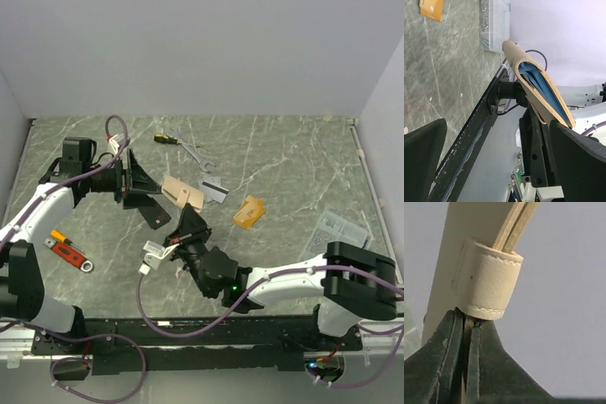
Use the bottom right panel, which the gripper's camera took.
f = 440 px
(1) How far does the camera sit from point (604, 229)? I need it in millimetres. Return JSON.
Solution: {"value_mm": 650}
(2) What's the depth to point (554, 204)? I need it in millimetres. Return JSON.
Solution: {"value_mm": 638}
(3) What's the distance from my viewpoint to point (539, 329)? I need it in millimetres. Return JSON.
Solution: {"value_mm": 732}
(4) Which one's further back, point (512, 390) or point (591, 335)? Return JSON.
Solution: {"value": "point (591, 335)"}
